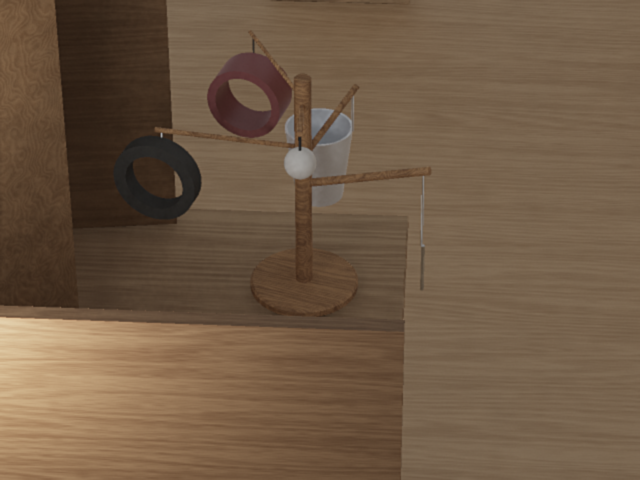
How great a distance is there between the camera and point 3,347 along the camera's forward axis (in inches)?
94.45

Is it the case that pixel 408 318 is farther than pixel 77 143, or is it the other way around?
pixel 408 318

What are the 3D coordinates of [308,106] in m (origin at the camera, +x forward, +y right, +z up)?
(2.874, -0.014, 0.166)

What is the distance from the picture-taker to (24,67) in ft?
8.633

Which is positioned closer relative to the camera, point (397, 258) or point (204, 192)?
point (397, 258)

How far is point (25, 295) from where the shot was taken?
2797mm

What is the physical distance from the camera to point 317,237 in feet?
10.295

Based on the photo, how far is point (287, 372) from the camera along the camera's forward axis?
239.6 centimetres

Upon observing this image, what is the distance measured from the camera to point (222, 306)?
9.887ft

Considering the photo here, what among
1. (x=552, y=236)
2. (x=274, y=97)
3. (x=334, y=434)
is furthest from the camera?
(x=552, y=236)

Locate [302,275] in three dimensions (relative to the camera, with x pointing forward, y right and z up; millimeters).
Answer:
(3024, -23, -46)

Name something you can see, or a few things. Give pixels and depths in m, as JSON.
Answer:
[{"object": "ball", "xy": [300, 163], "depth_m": 2.815}]

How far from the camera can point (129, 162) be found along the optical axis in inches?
112.60

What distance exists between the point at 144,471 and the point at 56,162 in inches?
17.27

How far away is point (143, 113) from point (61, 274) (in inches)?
12.55

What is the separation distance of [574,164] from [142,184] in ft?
5.456

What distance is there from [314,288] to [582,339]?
48.33 inches

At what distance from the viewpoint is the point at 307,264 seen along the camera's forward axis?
3.015 metres
